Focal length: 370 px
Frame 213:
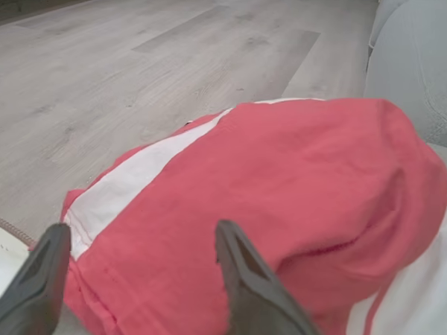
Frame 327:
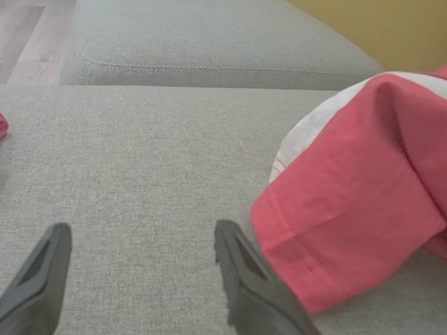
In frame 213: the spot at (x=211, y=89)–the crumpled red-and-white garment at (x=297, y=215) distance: 1.31 metres
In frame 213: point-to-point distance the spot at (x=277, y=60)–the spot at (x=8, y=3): 1.74 metres
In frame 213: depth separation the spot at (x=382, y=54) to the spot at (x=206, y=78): 0.35 metres
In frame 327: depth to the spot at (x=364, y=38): 0.83 metres
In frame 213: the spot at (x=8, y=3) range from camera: 2.18 metres
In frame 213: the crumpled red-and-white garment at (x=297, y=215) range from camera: 0.18 metres
